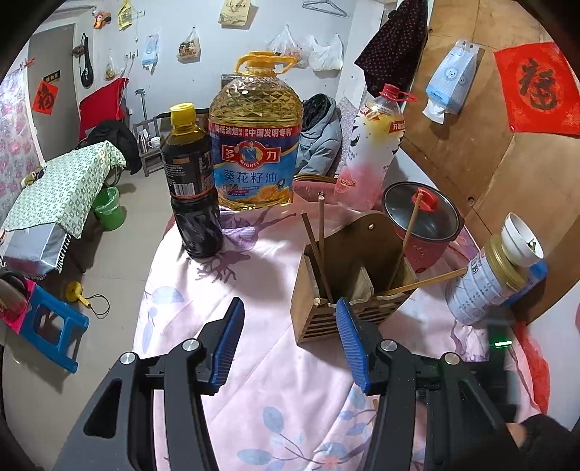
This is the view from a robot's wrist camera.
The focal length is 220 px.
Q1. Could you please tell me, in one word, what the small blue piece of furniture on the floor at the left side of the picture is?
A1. Stool

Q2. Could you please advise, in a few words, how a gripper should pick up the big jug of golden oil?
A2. Grip its top handle, keeping it upright.

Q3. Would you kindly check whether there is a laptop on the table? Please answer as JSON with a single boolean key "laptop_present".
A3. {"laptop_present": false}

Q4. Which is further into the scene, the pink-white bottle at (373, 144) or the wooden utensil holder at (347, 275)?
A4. the pink-white bottle

